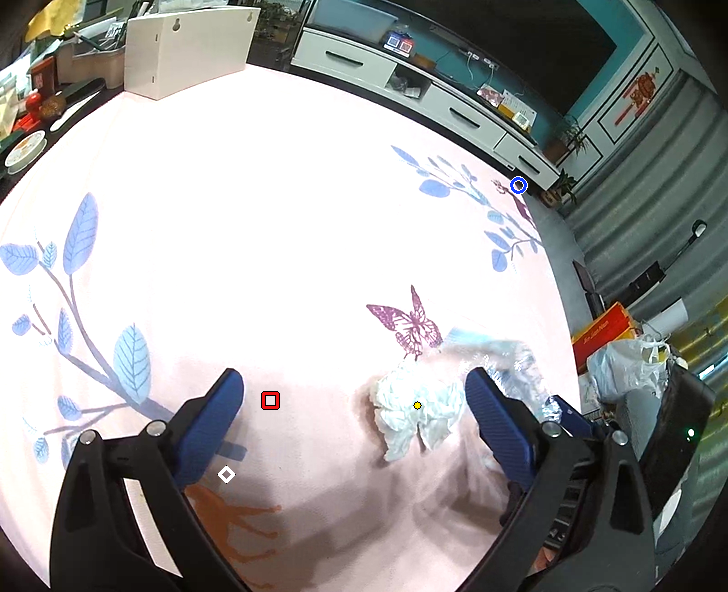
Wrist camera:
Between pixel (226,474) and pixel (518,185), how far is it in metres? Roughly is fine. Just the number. 2.33
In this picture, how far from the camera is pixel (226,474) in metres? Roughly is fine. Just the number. 0.10
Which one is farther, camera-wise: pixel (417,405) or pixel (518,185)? pixel (518,185)
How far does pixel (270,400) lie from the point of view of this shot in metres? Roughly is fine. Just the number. 0.13
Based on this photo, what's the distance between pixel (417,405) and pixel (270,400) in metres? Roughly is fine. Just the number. 0.08
